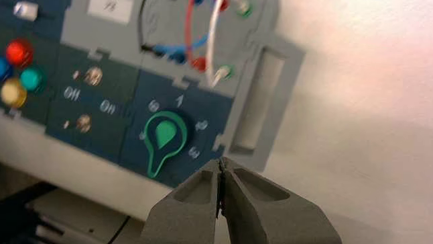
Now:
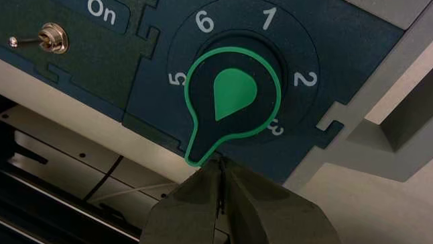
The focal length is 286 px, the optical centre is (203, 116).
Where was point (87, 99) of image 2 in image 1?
[99, 154]
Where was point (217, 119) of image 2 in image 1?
[159, 148]
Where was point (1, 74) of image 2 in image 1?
[41, 161]
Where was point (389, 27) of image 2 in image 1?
[226, 98]
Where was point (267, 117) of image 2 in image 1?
[181, 143]
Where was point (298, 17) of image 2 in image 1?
[191, 99]
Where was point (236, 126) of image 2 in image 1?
[169, 149]
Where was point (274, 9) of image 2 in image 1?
[182, 95]
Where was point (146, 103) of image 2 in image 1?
[130, 150]
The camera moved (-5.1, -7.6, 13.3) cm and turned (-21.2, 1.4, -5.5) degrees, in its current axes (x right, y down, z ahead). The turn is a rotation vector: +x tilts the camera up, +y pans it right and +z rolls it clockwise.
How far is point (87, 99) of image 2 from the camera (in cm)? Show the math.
In image 1: (99, 154)
Lens distortion: small
Corrected for the turn = (99, 154) rotated by (21.2, -1.4, 5.5) degrees = (90, 36)
Shift in y = 36 - 99 = -63 px
Pixels from centre = 36 - 116 = -80 px
Depth = (focal length * move down - pixels from centre * move ahead) / shift = (286 * (-7.6) - (-80) * 13.3) / (-63) = (-2173.6 - (-1064)) / (-63) = -1109.6 / (-63) = 17.6 cm
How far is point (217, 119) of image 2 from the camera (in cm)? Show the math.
In image 1: (159, 148)
Lens distortion: small
Corrected for the turn = (159, 148) rotated by (21.2, -1.4, 5.5) degrees = (153, 35)
Shift in y = 35 - 119 = -84 px
Pixels from centre = 35 - 116 = -81 px
Depth = (focal length * move down - pixels from centre * move ahead) / shift = (286 * (-7.6) - (-81) * 13.3) / (-84) = (-2173.6 - (-1077.3)) / (-84) = -1096.3 / (-84) = 13.1 cm
